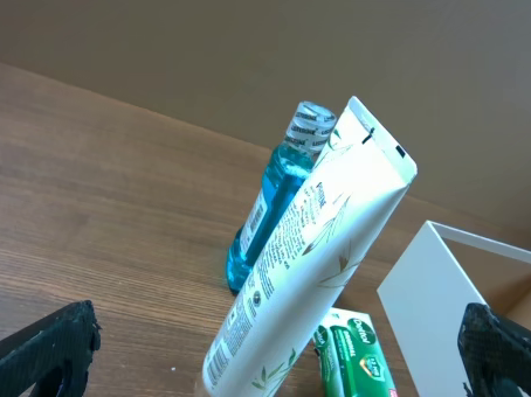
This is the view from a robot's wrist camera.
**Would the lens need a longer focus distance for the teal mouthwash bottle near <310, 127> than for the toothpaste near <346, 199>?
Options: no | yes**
yes

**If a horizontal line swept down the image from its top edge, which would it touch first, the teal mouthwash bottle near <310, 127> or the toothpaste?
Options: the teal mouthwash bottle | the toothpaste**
the teal mouthwash bottle

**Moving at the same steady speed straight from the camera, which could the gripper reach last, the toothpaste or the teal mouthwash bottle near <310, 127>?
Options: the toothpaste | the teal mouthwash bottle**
the teal mouthwash bottle

